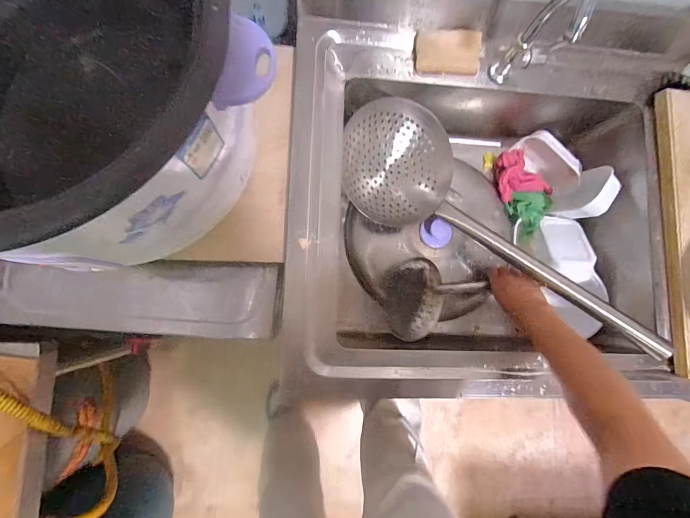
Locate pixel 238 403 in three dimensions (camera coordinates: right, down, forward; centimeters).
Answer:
(-36.0, 49.1, 119.5)

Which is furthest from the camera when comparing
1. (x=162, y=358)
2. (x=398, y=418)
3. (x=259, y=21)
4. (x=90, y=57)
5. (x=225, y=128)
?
(x=162, y=358)

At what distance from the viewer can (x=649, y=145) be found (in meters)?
0.57

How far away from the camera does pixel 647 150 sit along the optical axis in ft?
1.89

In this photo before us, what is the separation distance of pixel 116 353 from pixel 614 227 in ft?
3.15

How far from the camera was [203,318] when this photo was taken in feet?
1.85

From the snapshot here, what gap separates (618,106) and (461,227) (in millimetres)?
337

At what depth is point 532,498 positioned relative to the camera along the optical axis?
1.22m

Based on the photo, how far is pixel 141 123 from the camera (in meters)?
0.52

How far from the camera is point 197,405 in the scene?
120.0cm

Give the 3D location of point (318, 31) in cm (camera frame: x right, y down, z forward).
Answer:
(-4.0, -34.0, 52.6)

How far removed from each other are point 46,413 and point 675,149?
1.01 metres

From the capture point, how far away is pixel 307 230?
499mm

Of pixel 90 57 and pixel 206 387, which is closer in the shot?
pixel 90 57

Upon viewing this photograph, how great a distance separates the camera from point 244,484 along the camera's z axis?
1162mm

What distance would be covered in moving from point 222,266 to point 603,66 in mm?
695

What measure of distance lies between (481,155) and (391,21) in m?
0.32

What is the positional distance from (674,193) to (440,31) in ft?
1.44

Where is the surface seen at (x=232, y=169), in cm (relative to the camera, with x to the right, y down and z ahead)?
(-13.0, -10.3, 40.7)

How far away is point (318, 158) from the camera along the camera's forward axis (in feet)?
1.69

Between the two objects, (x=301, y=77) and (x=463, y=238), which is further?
(x=463, y=238)

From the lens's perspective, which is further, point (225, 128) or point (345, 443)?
point (345, 443)

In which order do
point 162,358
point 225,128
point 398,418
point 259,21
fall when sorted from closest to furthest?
point 225,128, point 259,21, point 398,418, point 162,358
